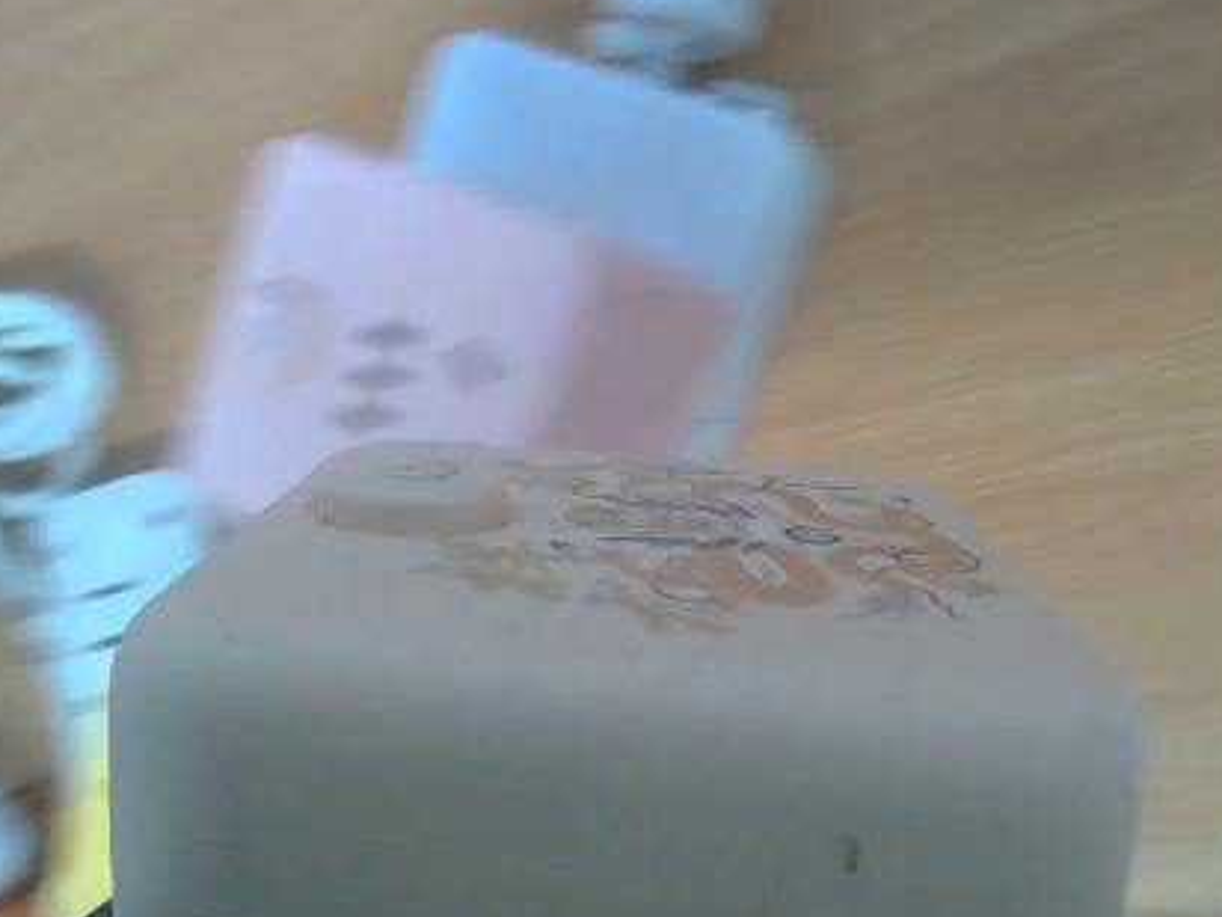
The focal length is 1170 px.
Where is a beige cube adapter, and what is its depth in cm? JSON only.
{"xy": [627, 847], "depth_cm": 5.7}
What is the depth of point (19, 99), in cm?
32.4
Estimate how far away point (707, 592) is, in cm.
6.7
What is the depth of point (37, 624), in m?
0.308
